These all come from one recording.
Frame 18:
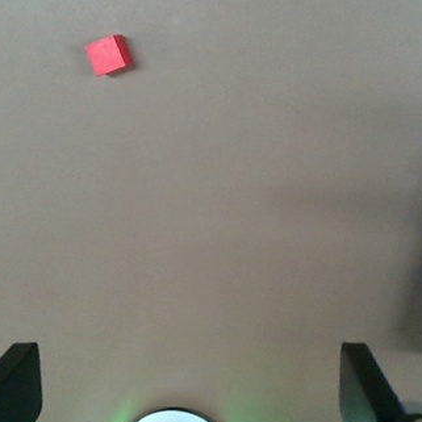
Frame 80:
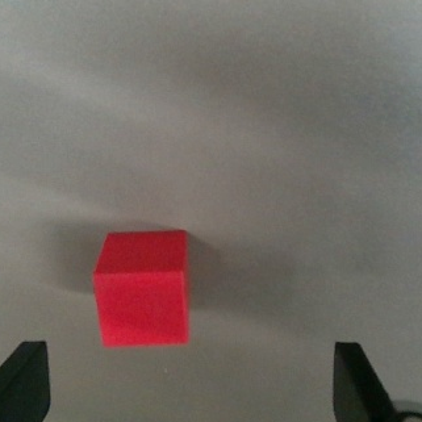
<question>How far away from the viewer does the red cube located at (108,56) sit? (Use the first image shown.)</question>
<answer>54.9 cm</answer>
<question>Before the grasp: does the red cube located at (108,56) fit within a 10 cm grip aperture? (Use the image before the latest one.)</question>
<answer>yep</answer>
